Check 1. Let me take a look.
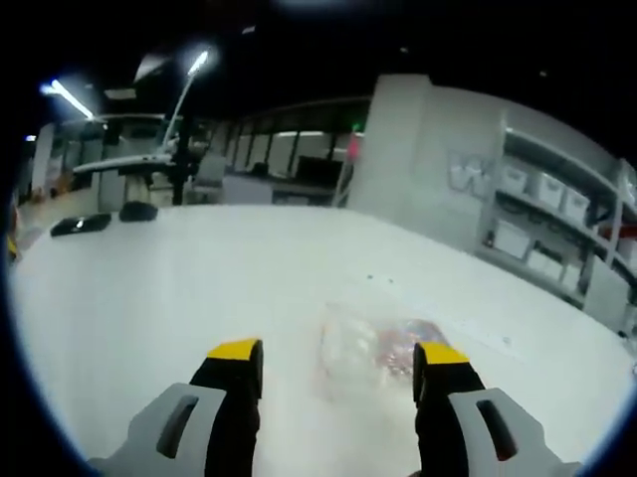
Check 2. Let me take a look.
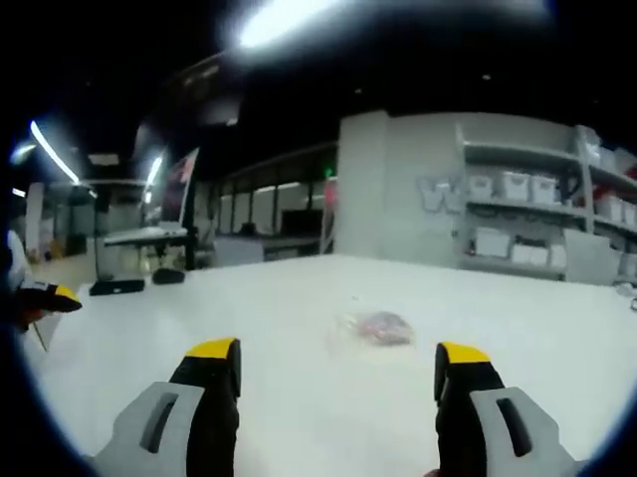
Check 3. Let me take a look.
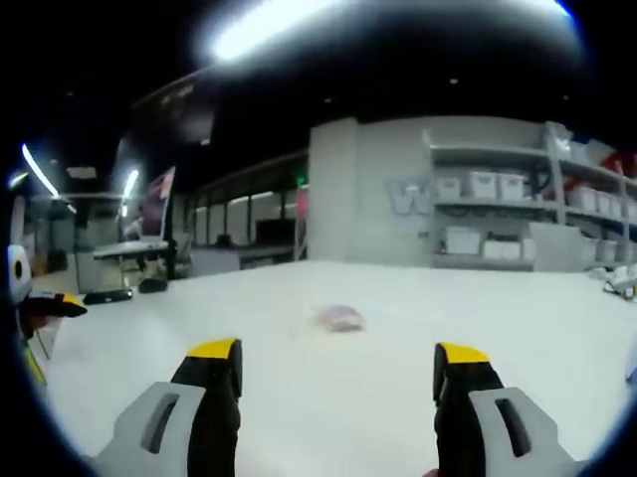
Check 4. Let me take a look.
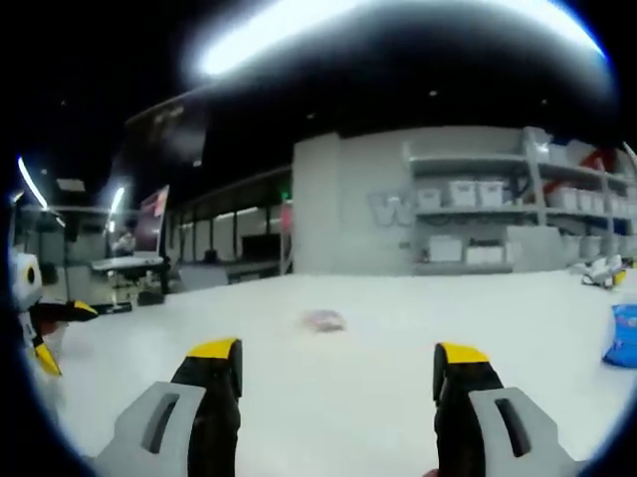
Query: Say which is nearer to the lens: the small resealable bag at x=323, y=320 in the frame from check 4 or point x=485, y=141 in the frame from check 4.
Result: The small resealable bag at x=323, y=320 in the frame from check 4
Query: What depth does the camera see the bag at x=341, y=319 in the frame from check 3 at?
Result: 35.0 centimetres
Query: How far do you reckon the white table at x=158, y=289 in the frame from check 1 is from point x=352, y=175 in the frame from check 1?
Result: 260.9 centimetres
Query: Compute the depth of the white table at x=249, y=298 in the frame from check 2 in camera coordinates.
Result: 40.7 centimetres
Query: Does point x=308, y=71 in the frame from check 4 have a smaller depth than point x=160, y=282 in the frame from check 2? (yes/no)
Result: No
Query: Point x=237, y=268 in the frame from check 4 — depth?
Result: 217.8 centimetres
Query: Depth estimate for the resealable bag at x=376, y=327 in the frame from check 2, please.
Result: 31.1 centimetres
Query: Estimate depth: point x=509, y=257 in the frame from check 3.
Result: 165.3 centimetres
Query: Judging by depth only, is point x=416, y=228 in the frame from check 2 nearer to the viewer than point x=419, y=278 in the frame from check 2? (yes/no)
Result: No
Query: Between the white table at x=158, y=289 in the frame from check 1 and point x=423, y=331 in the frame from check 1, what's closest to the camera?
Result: The white table at x=158, y=289 in the frame from check 1
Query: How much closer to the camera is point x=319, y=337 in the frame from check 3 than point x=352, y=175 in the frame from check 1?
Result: 224.8 centimetres
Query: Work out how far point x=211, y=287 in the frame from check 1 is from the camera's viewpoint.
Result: 19.6 centimetres
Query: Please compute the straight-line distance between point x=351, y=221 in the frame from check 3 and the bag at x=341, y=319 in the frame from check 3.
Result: 237.0 centimetres
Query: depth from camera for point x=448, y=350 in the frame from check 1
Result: 9.1 centimetres
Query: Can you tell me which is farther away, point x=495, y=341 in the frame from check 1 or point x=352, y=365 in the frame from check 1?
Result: Point x=495, y=341 in the frame from check 1
